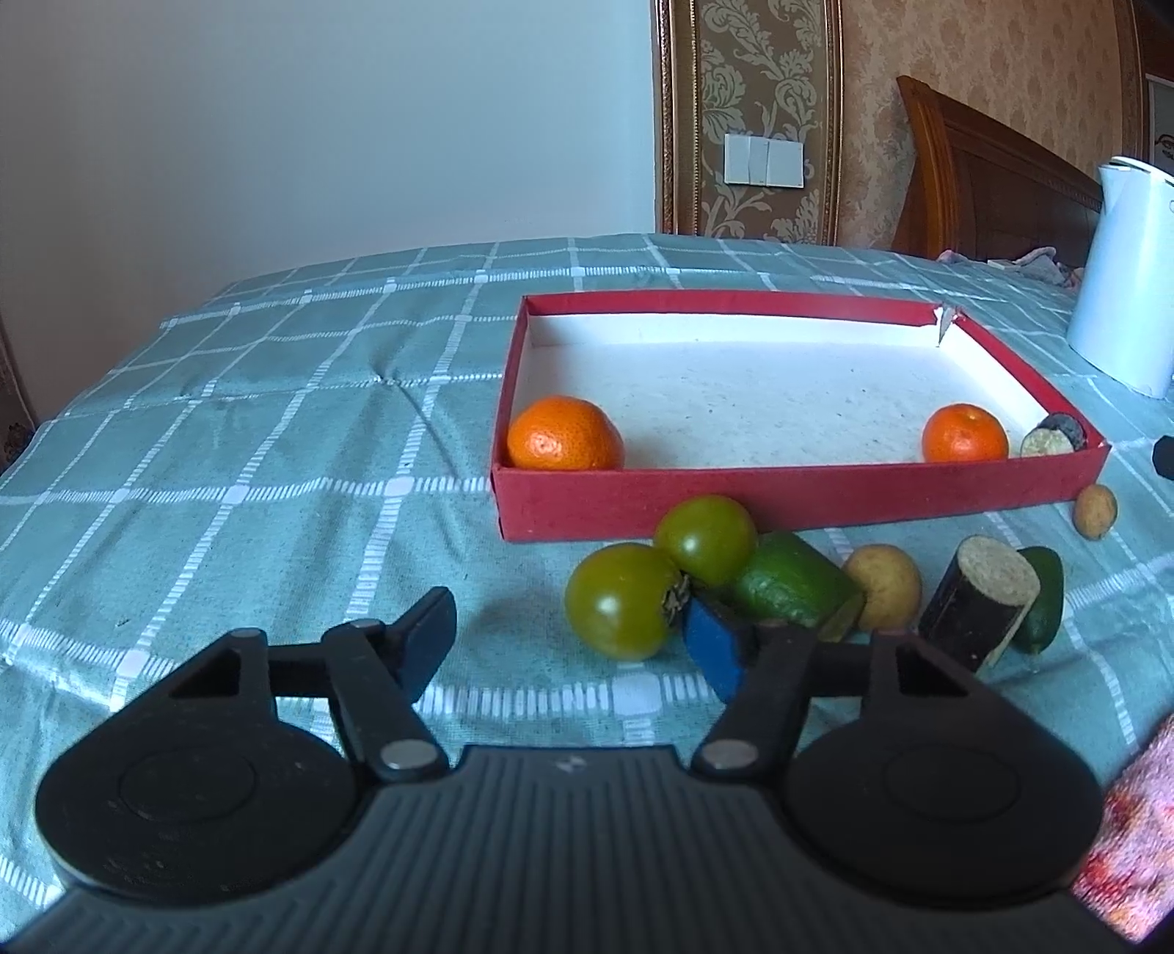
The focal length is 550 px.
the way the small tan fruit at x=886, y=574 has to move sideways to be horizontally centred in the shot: left.
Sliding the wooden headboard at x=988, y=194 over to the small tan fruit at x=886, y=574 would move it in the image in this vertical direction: down.
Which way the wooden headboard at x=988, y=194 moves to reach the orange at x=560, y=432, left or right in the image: left.
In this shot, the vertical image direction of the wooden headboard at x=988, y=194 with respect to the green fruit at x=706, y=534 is up.
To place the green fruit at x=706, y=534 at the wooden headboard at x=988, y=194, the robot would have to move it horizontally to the right in the image.
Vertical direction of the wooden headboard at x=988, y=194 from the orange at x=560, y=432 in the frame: up
